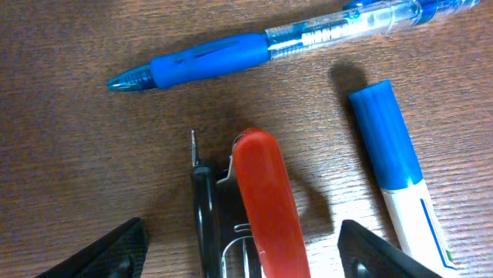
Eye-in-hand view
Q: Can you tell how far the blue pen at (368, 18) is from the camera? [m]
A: ~0.088 meters.
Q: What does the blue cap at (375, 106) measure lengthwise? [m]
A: ~0.038 meters.
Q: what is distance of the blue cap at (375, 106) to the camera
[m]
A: ~0.088 meters.
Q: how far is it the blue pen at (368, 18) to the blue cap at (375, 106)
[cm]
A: ~3.2 centimeters.
